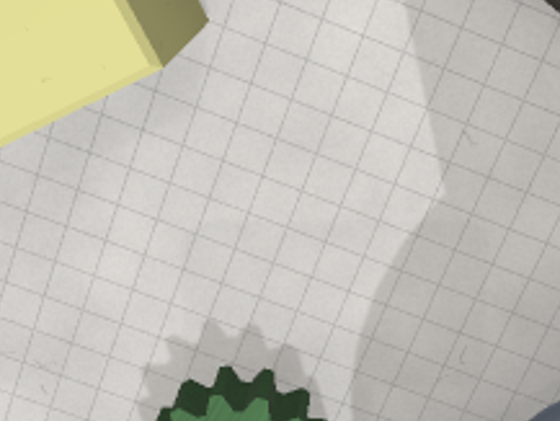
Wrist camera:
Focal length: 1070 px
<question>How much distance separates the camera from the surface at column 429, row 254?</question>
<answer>The depth is 0.24 m.</answer>
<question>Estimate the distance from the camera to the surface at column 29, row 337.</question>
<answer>Close to 0.25 m.</answer>
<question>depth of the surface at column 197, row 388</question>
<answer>The surface at column 197, row 388 sits about 0.25 m away.</answer>
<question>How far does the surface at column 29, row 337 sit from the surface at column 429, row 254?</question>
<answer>The distance is about 0.09 m.</answer>
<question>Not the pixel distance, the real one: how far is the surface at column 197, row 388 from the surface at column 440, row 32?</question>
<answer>I get 0.10 m.</answer>
